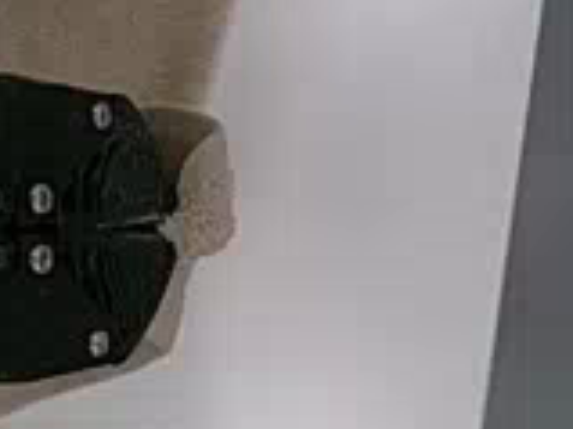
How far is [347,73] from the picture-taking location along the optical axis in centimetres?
44.0

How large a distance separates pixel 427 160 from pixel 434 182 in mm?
14

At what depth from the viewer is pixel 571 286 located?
170.5 cm

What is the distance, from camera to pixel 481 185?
49.0 cm

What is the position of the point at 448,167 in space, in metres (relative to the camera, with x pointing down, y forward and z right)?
(-0.029, 0.476, 0.101)

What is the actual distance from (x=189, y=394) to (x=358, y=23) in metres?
0.220

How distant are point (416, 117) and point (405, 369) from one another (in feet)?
0.493

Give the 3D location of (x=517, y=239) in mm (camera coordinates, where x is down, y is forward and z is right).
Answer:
(54, 1617, 492)

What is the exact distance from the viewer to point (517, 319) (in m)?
1.612

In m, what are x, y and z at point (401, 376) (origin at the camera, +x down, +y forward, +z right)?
(0.095, 0.455, 0.068)

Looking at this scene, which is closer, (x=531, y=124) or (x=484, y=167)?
(x=484, y=167)

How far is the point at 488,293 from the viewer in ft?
1.615

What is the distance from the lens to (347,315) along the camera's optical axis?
1.431ft

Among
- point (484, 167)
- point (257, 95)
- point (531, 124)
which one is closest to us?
point (257, 95)

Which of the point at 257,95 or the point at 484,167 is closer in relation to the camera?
the point at 257,95

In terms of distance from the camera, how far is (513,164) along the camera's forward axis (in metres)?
0.506

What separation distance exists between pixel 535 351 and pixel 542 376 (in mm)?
64

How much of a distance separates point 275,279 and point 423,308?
10.2 centimetres

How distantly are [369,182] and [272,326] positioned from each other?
3.90 inches

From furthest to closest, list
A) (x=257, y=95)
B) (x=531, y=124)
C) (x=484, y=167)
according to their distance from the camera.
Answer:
(x=531, y=124) → (x=484, y=167) → (x=257, y=95)

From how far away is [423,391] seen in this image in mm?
462

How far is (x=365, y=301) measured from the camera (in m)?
0.443
